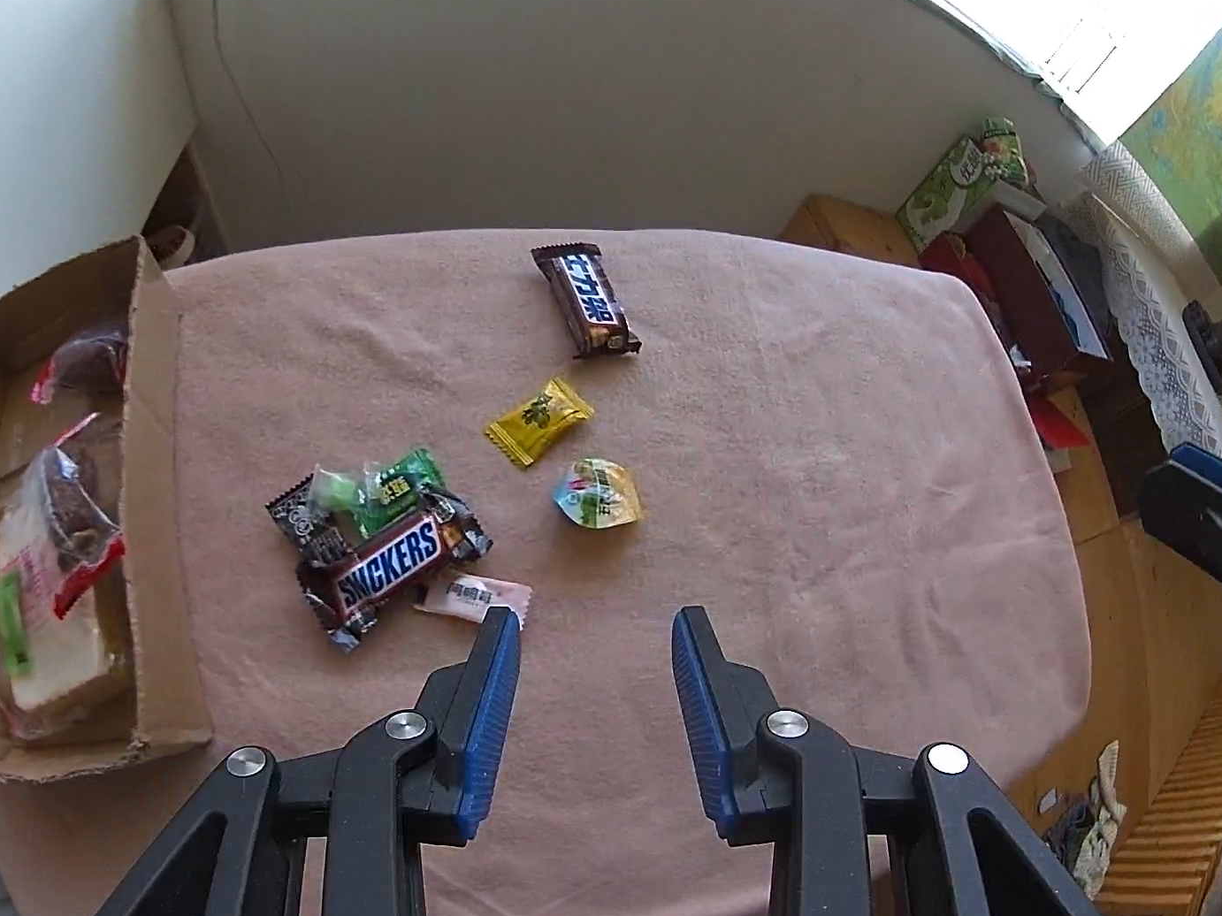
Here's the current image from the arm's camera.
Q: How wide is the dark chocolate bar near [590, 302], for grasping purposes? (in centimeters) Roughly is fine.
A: ~3cm.
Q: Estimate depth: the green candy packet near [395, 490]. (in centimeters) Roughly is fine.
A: ~24cm.
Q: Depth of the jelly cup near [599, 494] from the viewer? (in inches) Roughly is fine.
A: ~10in.
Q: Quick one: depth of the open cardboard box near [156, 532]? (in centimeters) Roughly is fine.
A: ~18cm.
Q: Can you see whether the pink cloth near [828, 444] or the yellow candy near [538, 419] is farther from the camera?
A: The pink cloth.
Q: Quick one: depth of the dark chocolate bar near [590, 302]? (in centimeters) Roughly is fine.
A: ~28cm.
